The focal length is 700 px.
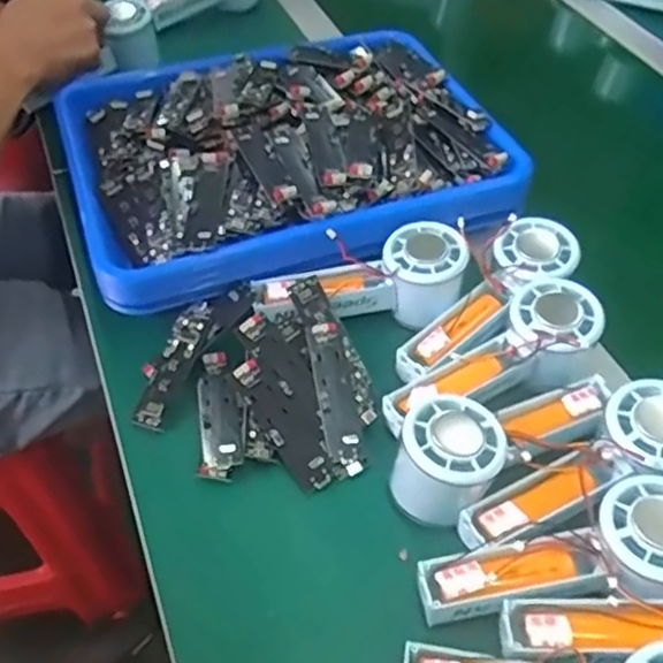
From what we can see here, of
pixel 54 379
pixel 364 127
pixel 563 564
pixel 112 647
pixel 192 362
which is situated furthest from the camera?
pixel 112 647

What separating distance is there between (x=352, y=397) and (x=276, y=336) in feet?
0.214

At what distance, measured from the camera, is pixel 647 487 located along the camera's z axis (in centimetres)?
37.1

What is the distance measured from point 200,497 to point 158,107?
33.7cm

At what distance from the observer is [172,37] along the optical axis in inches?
31.39

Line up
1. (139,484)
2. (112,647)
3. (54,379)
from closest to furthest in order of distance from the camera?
(139,484), (54,379), (112,647)

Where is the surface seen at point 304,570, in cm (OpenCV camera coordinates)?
(-1.5, 13.5, 39.6)

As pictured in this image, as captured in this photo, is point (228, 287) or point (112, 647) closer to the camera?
point (228, 287)

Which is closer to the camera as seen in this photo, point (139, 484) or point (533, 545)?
point (533, 545)

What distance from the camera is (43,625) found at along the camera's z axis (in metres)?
0.983

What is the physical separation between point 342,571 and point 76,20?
0.505 meters

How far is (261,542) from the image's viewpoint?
0.404 m

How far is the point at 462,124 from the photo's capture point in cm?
56.7

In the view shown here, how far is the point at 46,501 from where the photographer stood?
2.993 ft

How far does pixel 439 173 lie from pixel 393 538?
0.917 ft

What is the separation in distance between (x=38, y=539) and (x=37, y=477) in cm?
10.7

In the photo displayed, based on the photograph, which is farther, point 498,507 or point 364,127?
point 364,127

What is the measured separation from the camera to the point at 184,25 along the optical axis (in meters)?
0.803

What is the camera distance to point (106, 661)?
1007 millimetres

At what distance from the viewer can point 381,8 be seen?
0.950 metres

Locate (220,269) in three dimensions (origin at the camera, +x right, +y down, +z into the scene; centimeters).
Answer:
(-7.7, -4.2, 48.3)

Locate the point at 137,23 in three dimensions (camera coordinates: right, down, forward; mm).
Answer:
(-189, -300, 683)

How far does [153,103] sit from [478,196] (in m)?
0.287
